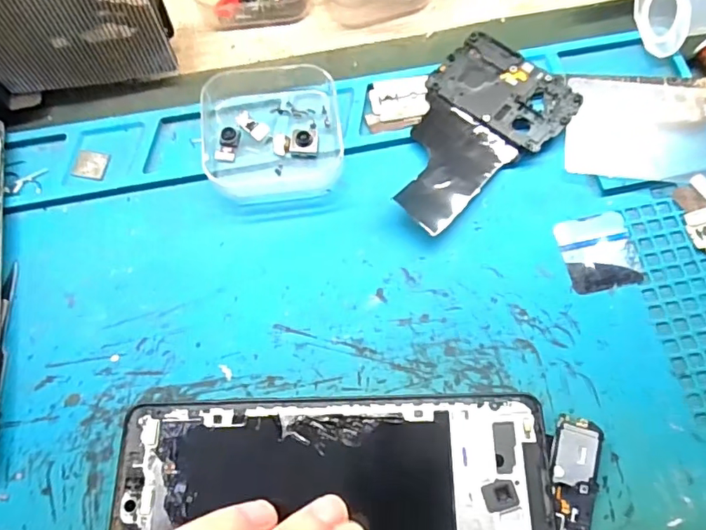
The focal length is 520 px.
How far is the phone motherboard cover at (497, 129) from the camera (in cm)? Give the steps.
Edge pixels: (413, 220), (559, 74)
Actual span ≈ 10.0 cm
Span in the image = √((559 − 413)² + (220 − 74)²) = 206 px
Depth = focal length × actual span / span in the image = 520 × 10.0 / 206 = 25.2 cm
